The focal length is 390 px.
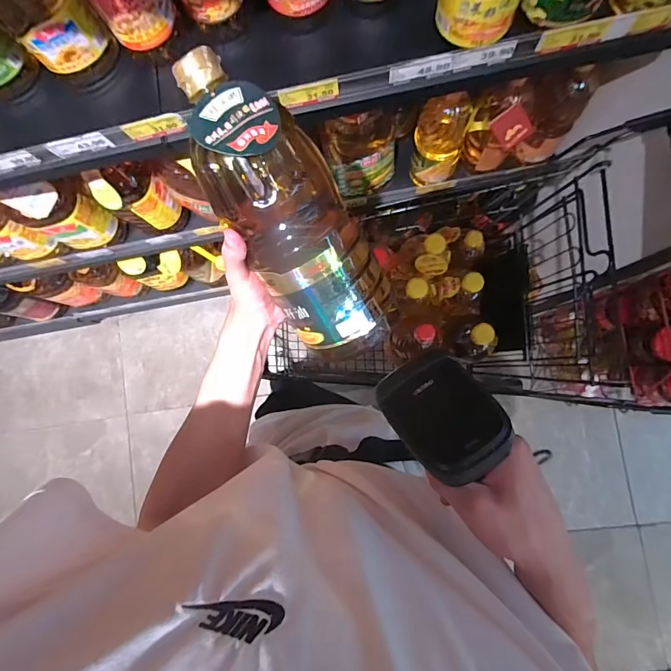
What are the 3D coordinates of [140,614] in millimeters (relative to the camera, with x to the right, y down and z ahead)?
(-95, 135, 185)

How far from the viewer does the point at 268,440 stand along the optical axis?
524 millimetres

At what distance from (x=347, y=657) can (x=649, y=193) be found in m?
0.88

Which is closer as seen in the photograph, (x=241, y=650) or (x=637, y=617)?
(x=241, y=650)

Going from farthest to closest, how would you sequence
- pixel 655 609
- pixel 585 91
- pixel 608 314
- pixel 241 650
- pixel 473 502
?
pixel 655 609 > pixel 608 314 > pixel 585 91 > pixel 473 502 > pixel 241 650

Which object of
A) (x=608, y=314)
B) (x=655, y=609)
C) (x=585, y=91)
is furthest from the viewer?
(x=655, y=609)

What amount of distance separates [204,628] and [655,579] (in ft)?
5.30

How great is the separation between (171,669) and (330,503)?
0.17 meters

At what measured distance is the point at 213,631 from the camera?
0.588ft

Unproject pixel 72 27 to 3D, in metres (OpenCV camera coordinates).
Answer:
(-0.384, -0.448, 0.572)

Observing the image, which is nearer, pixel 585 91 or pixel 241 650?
pixel 241 650

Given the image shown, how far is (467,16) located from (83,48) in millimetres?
562

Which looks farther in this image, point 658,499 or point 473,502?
point 658,499

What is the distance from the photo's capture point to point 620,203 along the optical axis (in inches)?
30.54

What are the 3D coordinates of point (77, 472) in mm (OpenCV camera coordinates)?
(-963, 513, 1432)

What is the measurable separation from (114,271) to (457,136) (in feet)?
3.35

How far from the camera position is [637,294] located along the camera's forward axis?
845 mm

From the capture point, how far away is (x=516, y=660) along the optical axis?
0.734ft

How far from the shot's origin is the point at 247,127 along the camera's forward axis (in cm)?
28.7

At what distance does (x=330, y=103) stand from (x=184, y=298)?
3.229 ft

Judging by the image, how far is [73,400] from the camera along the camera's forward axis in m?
1.51

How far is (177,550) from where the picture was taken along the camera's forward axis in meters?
0.23

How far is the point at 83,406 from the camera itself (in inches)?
59.49
